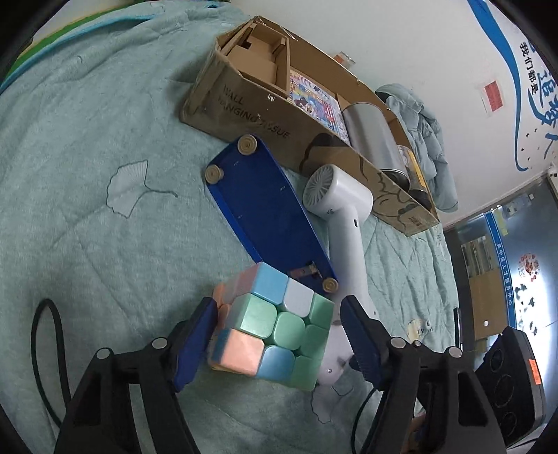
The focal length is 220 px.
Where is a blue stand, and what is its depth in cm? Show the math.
Location: (265, 206)
Endpoints: (240, 242), (301, 205)
Apparent size = sqrt((301 - 240)^2 + (242 - 205)^2) = 71 px
Real size ≈ 6.0 cm
Distance = focal length * real size / apparent size = 220 * 6.0 / 71 = 18.6 cm
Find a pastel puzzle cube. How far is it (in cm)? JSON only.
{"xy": [276, 328], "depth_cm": 9.5}
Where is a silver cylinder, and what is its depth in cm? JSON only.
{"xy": [373, 133], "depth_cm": 27.6}
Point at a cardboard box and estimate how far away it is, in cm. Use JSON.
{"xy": [251, 108], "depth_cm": 17.3}
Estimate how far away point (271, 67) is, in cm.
23.3
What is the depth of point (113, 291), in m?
0.109
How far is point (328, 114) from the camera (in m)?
0.287
